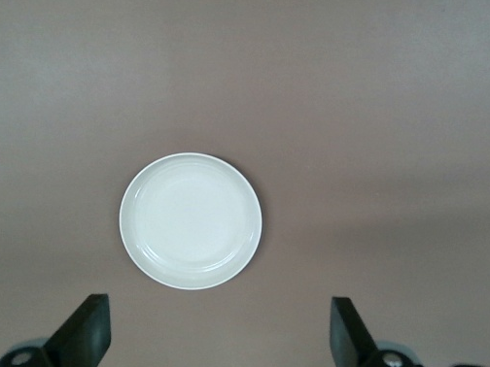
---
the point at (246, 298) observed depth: 57.2 centimeters
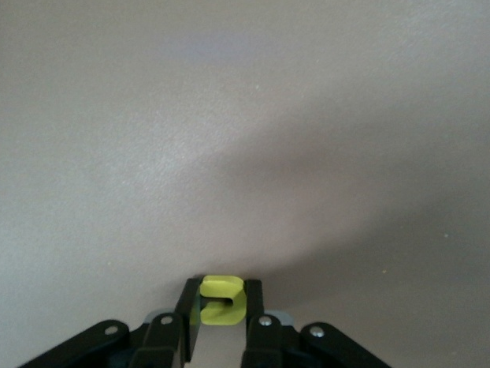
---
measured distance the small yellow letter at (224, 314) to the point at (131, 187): 8.1 centimeters
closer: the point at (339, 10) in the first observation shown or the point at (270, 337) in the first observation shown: The point at (339, 10) in the first observation shown
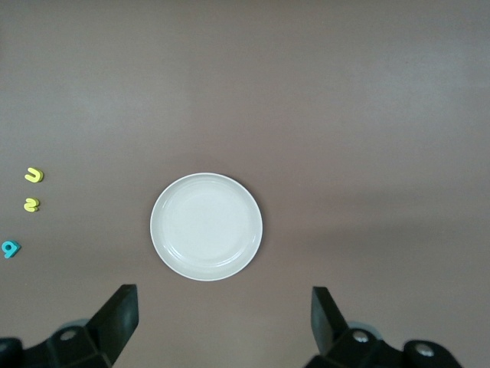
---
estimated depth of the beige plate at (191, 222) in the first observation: 54.5 centimeters
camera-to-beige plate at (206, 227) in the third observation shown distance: 54.2 centimeters
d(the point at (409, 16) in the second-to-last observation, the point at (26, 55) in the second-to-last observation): 19.2 centimeters
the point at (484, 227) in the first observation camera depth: 54.8 centimeters
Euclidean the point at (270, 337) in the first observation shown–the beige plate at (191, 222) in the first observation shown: 21.8 centimeters
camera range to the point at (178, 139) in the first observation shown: 52.8 centimeters
